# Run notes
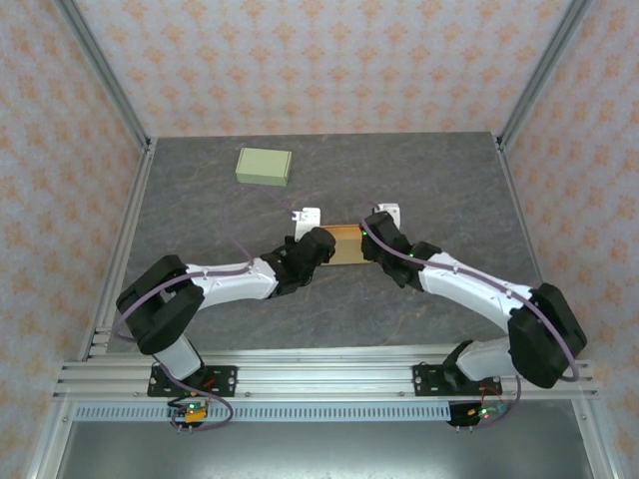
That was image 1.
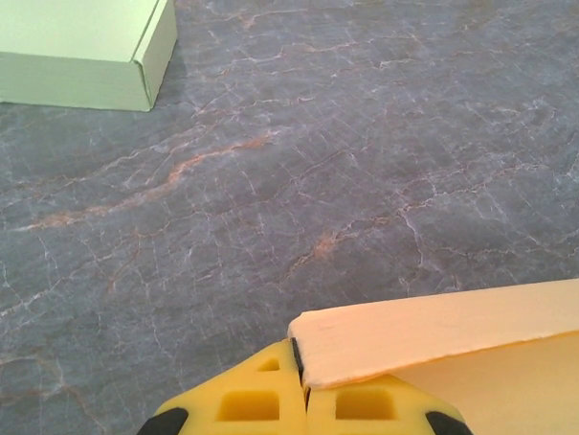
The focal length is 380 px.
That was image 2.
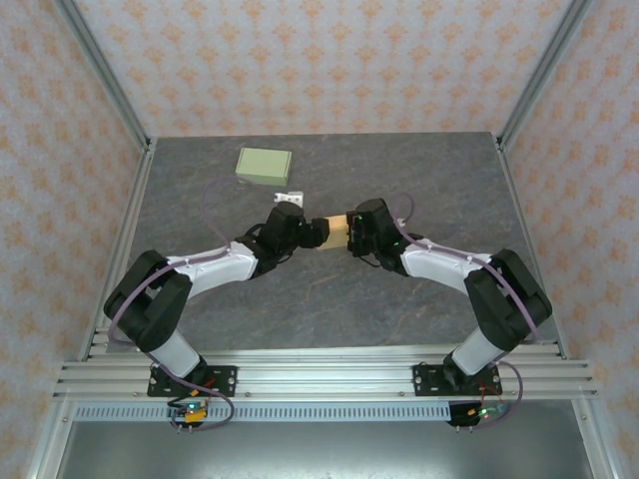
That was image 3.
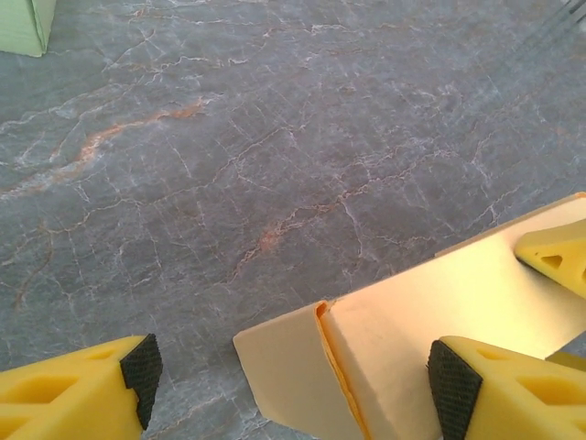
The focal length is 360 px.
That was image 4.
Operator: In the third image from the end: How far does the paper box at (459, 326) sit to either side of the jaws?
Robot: 0.036 meters to the right
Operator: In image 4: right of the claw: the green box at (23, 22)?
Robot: no
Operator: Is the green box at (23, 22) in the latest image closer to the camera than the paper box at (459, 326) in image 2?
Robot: no
